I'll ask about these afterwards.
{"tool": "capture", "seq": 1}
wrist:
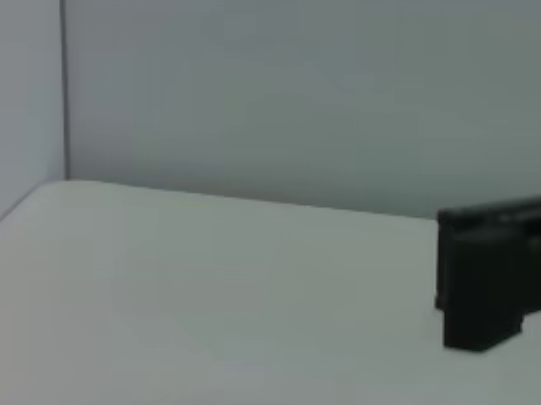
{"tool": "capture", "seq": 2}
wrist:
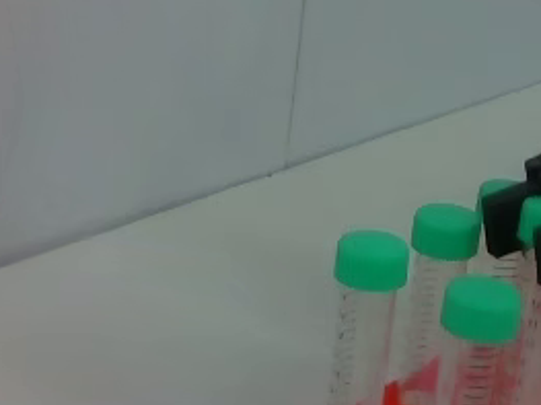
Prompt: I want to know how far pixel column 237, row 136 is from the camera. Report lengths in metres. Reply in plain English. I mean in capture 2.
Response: Its depth is about 0.68 meters.

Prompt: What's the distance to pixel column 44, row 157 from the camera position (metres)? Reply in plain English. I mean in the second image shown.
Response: That's 0.58 meters.

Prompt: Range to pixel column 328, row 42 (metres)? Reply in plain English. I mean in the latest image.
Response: 0.72 meters.

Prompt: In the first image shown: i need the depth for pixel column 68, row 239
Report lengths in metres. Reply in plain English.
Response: Around 0.74 meters.

